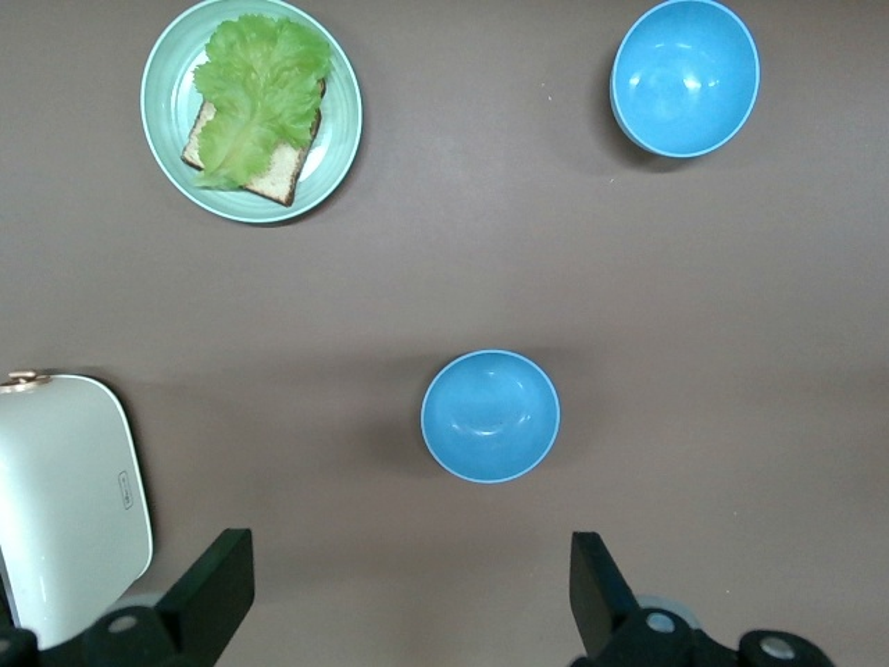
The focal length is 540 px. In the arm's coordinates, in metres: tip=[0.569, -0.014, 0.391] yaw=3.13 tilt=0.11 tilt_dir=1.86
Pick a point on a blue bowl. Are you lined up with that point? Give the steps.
Blue bowl: pixel (489, 416)
Spot straight below the gripper: (425, 325)
Offset right in the image ≈ 0.064 m
Offset up in the image ≈ -0.096 m
Image right, in the arm's axes = (cos(yaw), sin(yaw)) = (cos(3.13), sin(3.13)) = (-1.000, 0.012)
Image up, in the arm's axes = (-sin(yaw), cos(yaw)) = (-0.012, -1.000)
Move = offset right · image right + offset up · image up = 0.064 · (-1.000, 0.012) + (-0.096) · (-0.012, -1.000) = (-0.063, 0.097) m
Target = tip + move = (0.569, -0.014) + (-0.063, 0.097) = (0.506, 0.083) m
Length of the move = √((-0.063)² + 0.097²) = 0.116 m
Lined up (within 0.02 m)? 0.116 ≥ 0.02, so no
